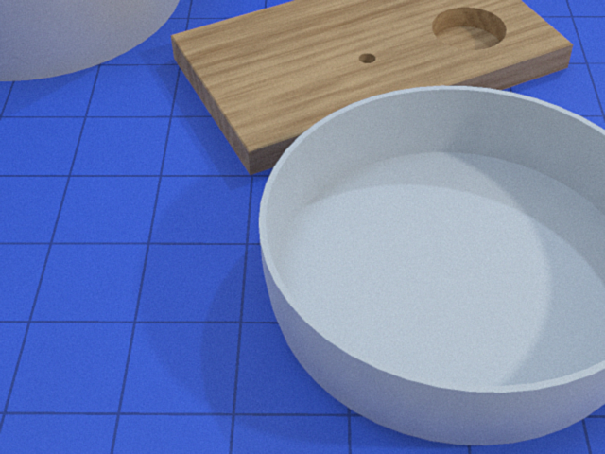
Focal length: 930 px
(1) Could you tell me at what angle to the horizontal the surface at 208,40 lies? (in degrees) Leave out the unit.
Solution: 0
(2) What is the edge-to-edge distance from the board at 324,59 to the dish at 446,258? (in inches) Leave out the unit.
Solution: 0.6
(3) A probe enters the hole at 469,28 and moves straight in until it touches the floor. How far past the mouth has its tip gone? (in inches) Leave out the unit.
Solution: 0.4
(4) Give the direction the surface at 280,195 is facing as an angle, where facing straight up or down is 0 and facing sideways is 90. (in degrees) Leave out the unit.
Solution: 88
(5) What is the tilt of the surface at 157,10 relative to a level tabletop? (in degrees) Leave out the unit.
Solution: 88
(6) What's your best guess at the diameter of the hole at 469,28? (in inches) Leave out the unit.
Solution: 1.2
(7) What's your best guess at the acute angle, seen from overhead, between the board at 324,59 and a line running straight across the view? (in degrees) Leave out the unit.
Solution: 26
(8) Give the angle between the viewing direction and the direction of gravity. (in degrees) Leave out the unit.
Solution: 43
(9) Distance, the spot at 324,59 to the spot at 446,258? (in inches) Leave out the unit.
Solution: 4.1
